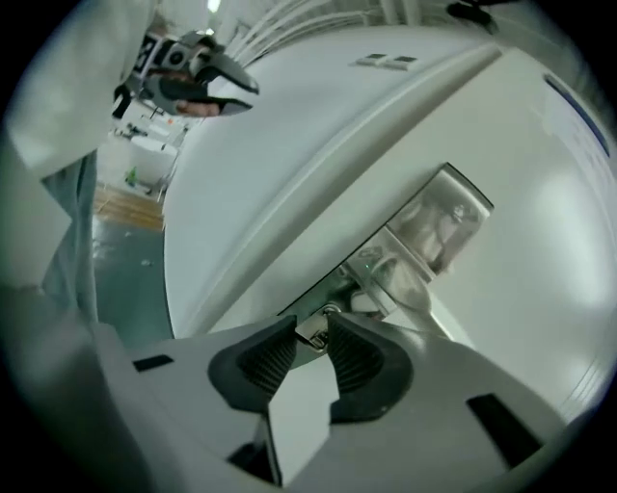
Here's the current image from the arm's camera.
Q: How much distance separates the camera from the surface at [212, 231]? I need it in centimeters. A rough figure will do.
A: 38 centimeters
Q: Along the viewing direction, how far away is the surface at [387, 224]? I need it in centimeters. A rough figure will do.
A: 14 centimeters
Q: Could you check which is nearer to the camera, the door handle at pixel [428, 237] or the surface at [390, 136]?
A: the door handle at pixel [428, 237]
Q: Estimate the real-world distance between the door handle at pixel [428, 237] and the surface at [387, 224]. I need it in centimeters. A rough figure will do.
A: 4 centimeters
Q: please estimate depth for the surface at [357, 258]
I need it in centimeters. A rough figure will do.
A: 15 centimeters
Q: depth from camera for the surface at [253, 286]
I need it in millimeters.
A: 215 millimeters
